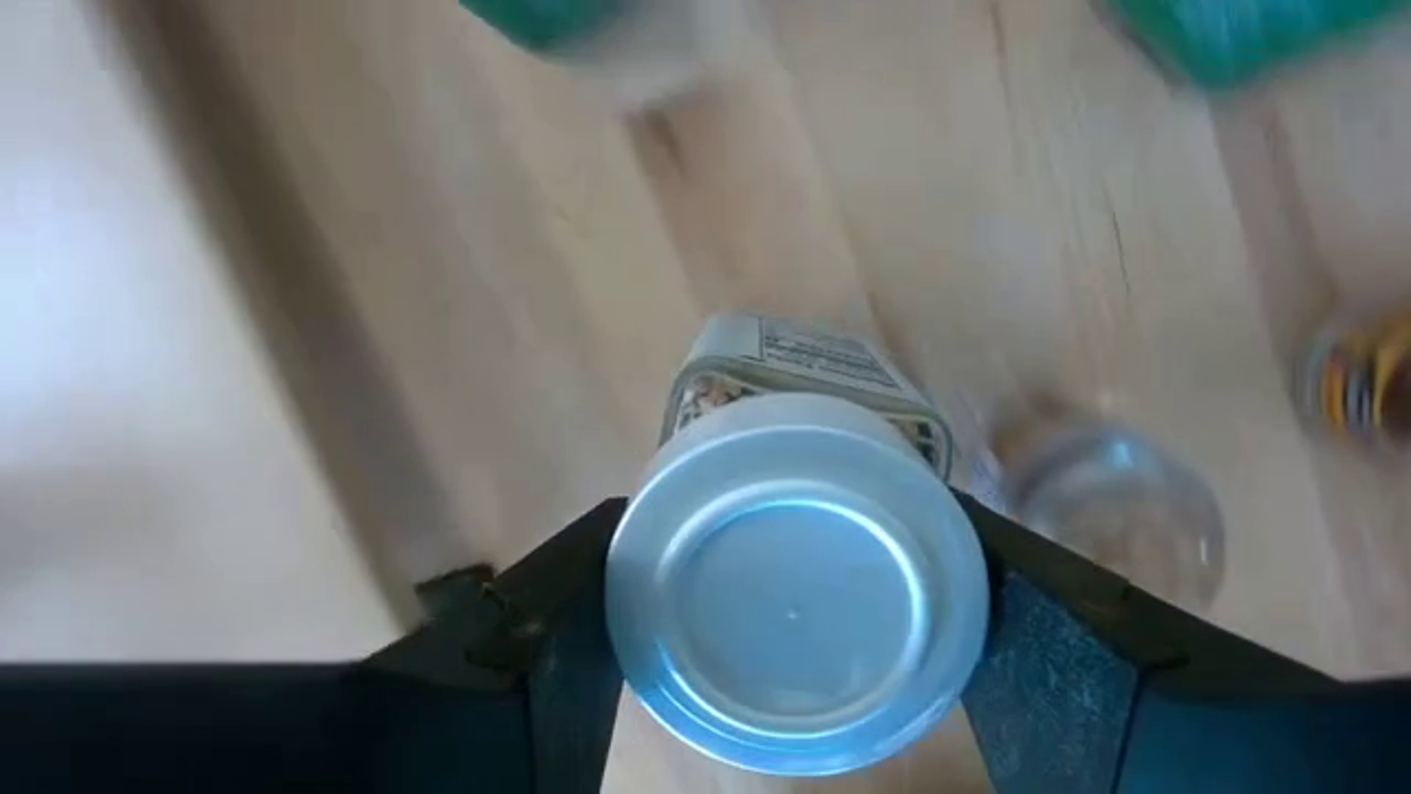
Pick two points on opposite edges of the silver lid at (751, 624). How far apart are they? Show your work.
True size ≈ 4.2 cm
Edges: (651, 712), (930, 471)
Size in the image = √((930 − 651)² + (712 − 471)²) = 369 px
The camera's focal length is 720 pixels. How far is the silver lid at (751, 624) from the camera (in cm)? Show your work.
Depth = focal length × true size ÷ size in the image = 720 × 4.2 ÷ 369 = 8.2 cm
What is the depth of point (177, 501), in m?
0.18
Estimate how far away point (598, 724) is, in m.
0.08
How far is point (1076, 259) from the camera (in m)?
0.18
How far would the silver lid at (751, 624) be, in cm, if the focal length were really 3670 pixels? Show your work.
Depth = focal length × true size ÷ size in the image = 3670 × 4.2 ÷ 369 = 41.8 cm
